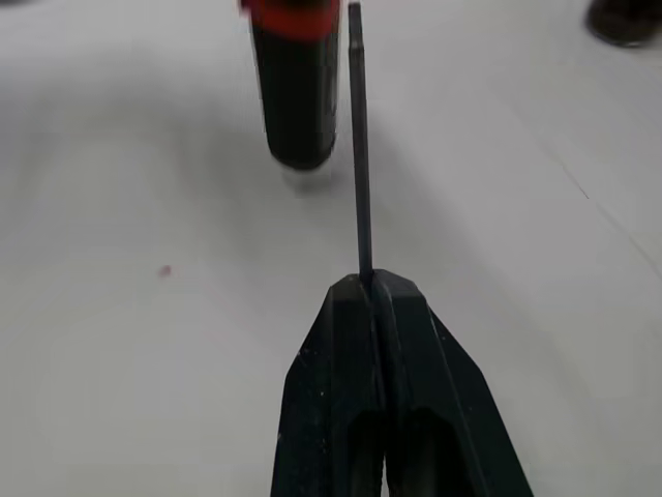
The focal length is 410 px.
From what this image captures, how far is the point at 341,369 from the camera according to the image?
63mm

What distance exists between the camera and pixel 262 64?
15.9 cm

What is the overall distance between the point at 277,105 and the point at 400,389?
13.9 centimetres

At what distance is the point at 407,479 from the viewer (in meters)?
0.062

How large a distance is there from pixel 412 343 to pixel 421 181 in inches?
6.61

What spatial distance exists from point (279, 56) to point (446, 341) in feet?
0.407

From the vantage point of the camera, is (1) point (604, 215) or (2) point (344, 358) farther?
(1) point (604, 215)

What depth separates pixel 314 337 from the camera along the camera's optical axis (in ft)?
0.244

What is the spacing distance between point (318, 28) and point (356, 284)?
3.96 inches

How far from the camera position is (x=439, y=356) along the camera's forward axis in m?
0.065

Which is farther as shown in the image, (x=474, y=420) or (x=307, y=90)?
(x=307, y=90)

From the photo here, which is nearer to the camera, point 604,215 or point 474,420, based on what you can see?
point 474,420

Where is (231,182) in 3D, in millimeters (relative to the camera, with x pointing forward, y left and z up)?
(218, 51, 35)

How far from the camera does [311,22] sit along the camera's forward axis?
0.457ft

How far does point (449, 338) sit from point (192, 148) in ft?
0.656

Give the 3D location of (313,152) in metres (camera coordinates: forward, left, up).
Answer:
(0.186, 0.005, 0.043)

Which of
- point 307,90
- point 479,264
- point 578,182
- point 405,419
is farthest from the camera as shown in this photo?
point 578,182

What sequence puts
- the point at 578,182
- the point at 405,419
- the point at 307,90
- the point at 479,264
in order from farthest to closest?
1. the point at 578,182
2. the point at 479,264
3. the point at 307,90
4. the point at 405,419

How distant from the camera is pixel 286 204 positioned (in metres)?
0.210

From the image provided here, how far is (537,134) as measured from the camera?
9.94 inches

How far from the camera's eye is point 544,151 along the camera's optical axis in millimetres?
244

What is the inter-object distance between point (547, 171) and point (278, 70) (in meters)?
0.169

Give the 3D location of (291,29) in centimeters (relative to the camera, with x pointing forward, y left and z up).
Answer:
(14.0, 1.2, 7.6)
